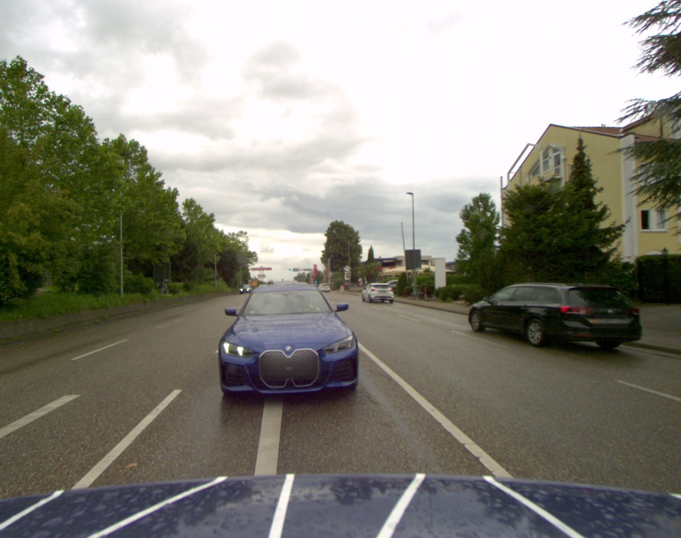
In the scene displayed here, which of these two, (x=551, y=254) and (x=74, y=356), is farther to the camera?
(x=551, y=254)

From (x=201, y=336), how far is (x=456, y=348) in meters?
7.44

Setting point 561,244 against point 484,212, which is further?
point 484,212

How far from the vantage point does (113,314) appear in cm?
1793

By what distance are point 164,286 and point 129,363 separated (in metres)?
24.2

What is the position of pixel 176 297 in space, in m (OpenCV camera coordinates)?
(-13.24, 2.26, 29.30)

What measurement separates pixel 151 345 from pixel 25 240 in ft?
19.2

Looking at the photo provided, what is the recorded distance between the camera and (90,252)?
1806cm

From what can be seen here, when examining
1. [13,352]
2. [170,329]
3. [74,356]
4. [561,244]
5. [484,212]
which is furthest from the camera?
[484,212]

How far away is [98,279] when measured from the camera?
18610 millimetres

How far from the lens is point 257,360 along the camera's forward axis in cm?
440

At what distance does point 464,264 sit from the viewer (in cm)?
4873

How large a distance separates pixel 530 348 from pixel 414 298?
881 inches

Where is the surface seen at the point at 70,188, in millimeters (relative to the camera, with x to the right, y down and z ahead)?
(-12158, -3613, 15999)

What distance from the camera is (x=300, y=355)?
4545mm

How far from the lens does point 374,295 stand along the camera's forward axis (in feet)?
89.3

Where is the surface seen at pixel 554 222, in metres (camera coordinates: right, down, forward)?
(8.82, -1.92, 17.62)

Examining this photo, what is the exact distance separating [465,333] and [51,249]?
555 inches

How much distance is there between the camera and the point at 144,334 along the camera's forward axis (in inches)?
494

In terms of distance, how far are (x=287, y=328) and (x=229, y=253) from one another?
62001mm

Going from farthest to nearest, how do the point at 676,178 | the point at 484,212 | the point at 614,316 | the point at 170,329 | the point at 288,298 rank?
the point at 484,212
the point at 170,329
the point at 676,178
the point at 614,316
the point at 288,298

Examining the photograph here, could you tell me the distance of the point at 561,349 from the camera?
326 inches

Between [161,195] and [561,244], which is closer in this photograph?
[561,244]
